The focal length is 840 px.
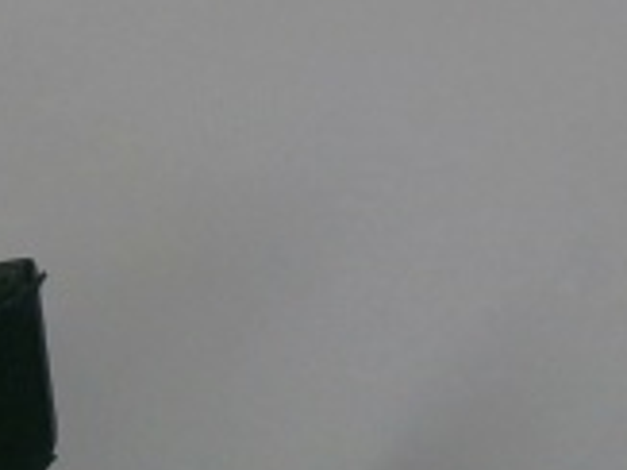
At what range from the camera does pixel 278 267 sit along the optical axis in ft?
0.645

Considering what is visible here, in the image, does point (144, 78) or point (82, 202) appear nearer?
point (82, 202)

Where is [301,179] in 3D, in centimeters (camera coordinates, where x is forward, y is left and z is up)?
(21.7, 0.3, 1.4)

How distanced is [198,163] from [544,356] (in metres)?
0.101

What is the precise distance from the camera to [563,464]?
0.527 feet

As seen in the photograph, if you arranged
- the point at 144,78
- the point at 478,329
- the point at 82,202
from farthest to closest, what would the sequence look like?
the point at 144,78, the point at 82,202, the point at 478,329

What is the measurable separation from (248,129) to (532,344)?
0.323 ft

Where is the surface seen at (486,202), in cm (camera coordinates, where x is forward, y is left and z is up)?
(21.0, -4.4, 0.8)

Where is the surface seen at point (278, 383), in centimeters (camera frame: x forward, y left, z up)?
(17.5, 0.7, -3.1)

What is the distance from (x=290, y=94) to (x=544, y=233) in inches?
3.31

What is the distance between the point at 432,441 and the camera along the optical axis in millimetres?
165

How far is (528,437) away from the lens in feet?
0.541

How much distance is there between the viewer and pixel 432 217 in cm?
20.7

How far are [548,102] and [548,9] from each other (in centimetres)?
5.0

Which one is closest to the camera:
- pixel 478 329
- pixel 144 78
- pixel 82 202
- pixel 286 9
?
pixel 478 329

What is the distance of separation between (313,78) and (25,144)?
3.24 inches

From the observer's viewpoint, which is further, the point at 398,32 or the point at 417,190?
the point at 398,32

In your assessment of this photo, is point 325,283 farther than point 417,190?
No

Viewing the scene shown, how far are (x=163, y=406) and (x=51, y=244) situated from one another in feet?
0.181

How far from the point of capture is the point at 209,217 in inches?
8.19

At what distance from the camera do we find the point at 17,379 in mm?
81

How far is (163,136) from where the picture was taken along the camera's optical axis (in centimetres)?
22.9

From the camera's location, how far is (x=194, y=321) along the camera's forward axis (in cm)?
18.6
